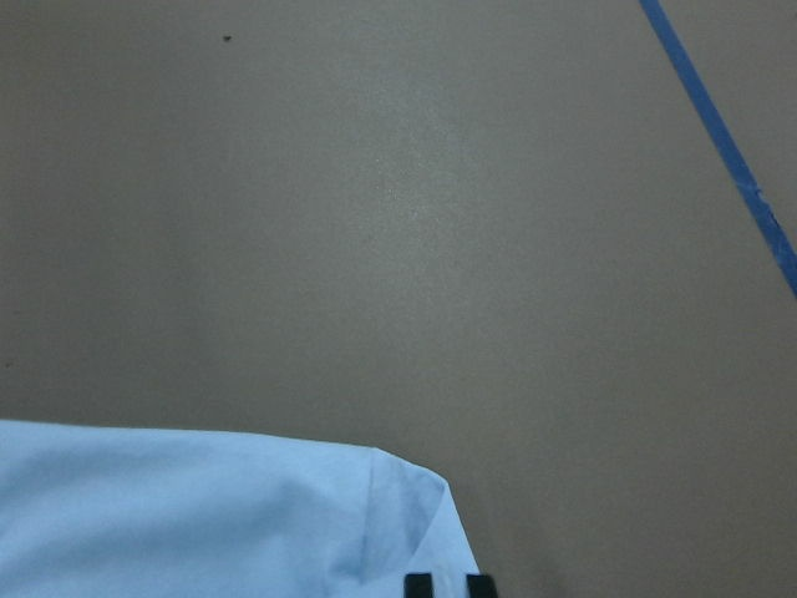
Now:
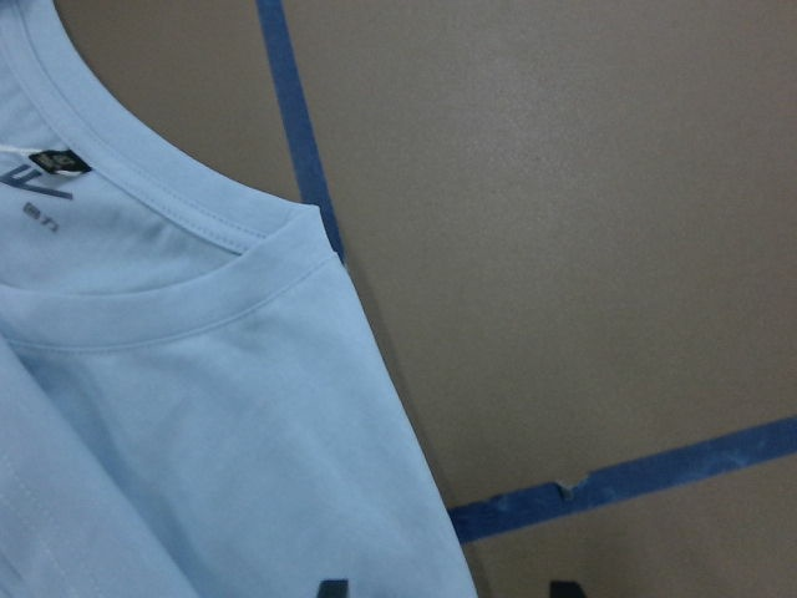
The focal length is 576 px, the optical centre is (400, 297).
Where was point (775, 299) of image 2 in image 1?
out of view
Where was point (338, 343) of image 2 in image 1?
out of view
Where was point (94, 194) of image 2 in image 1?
out of view
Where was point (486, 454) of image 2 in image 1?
out of view
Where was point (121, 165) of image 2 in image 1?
out of view
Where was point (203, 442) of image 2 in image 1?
out of view
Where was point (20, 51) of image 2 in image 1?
out of view
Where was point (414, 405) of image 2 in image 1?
out of view
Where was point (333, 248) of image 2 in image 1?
out of view
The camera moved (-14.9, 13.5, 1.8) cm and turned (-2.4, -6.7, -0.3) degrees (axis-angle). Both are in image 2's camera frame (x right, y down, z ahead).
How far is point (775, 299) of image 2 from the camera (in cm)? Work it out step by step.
Same point in image 1: out of view, so can't triangulate
Estimated depth ≈ 18.2 cm
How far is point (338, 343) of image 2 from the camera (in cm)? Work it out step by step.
Same point in image 1: out of view, so can't triangulate
Estimated depth ≈ 18.6 cm
